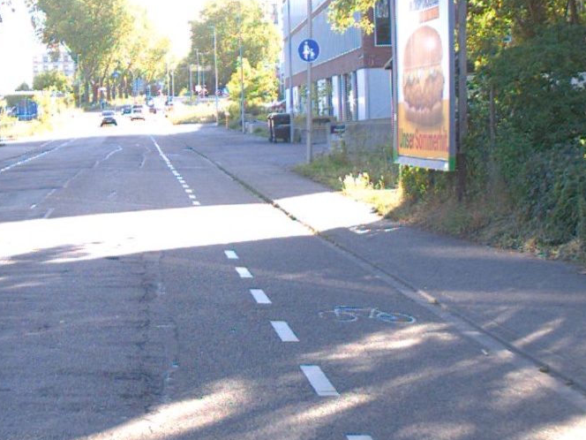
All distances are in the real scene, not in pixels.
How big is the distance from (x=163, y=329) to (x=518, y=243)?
6619 mm

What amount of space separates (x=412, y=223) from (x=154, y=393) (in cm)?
1347

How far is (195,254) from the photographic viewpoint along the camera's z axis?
16.7m

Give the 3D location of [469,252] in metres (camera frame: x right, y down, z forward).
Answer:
(1.98, 0.34, 16.46)

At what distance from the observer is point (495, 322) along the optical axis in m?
11.3

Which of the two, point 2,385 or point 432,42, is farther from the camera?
point 432,42

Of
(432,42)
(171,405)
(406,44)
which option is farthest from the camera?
(406,44)

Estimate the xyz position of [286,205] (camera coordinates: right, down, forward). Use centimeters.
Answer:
(-14, -27, 2764)

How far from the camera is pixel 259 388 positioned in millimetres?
8304

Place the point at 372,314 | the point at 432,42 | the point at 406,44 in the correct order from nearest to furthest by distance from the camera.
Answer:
the point at 372,314, the point at 432,42, the point at 406,44

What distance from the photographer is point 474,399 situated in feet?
26.9

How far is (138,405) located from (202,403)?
16.7 inches

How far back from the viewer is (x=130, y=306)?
39.0ft

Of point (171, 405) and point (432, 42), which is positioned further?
point (432, 42)

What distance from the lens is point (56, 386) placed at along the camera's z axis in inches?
323

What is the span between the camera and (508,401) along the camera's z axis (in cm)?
811

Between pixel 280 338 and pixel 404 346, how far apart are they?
876 mm

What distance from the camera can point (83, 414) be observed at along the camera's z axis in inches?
287

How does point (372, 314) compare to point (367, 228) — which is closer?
point (372, 314)

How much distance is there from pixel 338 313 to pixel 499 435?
15.2 ft

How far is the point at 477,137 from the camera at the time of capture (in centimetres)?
1917

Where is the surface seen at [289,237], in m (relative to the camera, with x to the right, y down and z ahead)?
(-0.05, 0.23, 20.36)

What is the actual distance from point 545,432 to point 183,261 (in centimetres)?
874
